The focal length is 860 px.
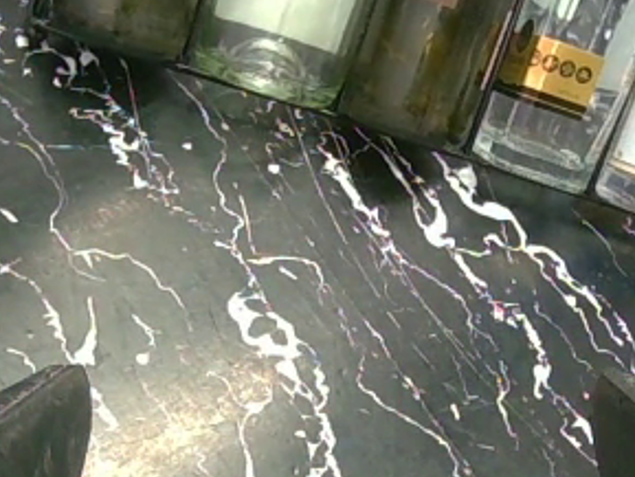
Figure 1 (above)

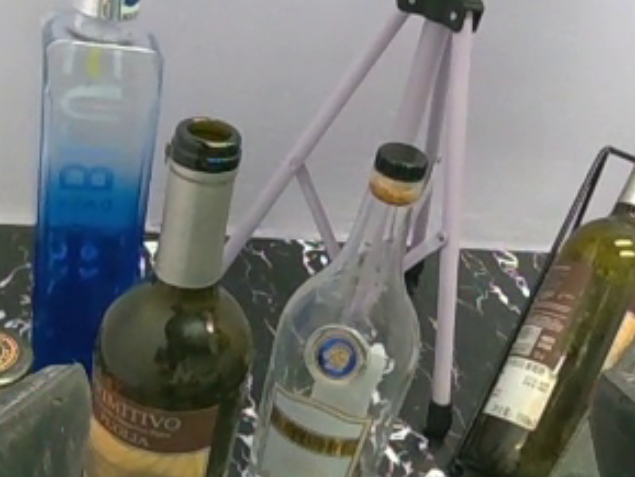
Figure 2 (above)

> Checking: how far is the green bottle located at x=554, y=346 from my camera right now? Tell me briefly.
Roughly 57.7 cm.
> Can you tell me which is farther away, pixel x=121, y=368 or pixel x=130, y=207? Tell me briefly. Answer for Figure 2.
Pixel x=130, y=207 is further.
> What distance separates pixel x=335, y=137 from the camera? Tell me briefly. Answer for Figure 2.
It's 82.8 cm away.
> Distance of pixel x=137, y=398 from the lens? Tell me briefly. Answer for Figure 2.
I'd say 38.6 cm.
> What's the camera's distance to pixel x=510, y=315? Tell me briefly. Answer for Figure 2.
I'd estimate 82.8 cm.
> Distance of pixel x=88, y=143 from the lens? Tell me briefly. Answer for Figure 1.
About 45.3 cm from the camera.
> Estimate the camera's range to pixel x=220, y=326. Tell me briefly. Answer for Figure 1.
Roughly 42.8 cm.
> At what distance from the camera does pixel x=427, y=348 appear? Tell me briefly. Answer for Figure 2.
Roughly 75.4 cm.
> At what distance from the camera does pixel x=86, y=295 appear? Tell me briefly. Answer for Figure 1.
Maybe 41.3 cm.
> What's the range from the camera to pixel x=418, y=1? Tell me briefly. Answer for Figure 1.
About 45.1 cm from the camera.
